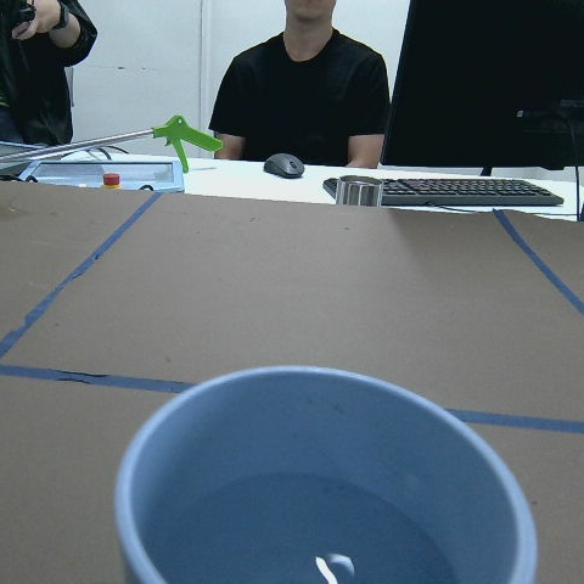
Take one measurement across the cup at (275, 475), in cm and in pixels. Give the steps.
Physical size ≈ 7.7 cm
Edge pixels: (118, 475), (512, 475)
Size in pixels = 512 − 118 = 394 px
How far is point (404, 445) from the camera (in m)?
0.135
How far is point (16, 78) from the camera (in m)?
1.588
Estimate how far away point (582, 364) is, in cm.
36.0
